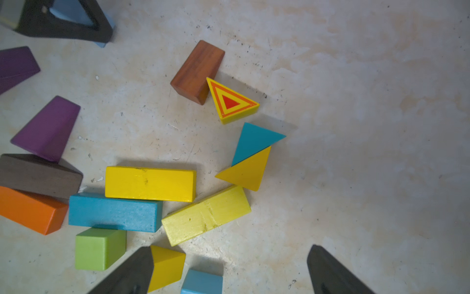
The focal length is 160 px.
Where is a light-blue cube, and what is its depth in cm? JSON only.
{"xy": [95, 210], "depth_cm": 16.8}
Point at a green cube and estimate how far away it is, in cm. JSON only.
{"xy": [100, 244], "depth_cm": 15.3}
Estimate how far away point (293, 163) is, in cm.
17.7
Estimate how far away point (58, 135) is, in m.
0.168
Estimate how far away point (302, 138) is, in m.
0.177
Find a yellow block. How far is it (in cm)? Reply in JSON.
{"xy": [222, 207], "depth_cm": 16.5}
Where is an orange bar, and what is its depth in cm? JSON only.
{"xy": [38, 213], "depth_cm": 16.8}
